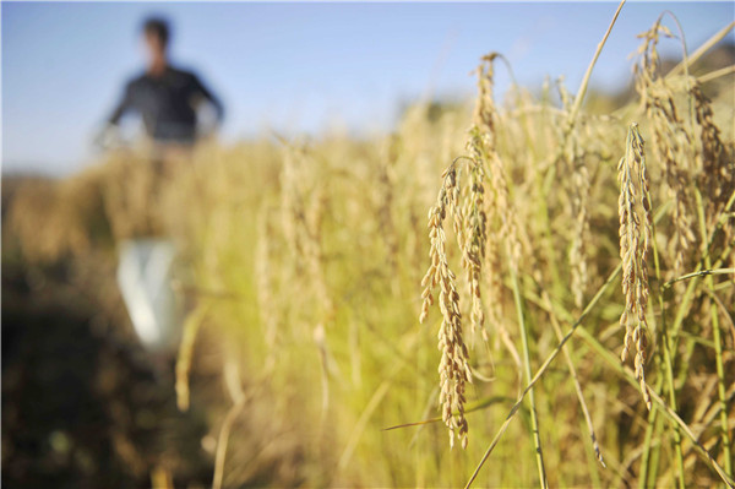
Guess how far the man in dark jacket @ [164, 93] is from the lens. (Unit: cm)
247.1

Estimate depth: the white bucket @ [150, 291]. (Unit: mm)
1964

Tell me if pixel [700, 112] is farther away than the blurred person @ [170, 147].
no

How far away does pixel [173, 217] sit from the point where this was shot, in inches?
86.7

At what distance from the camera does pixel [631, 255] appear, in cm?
58.5

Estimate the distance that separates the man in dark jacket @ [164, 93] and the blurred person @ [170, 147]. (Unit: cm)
26.5

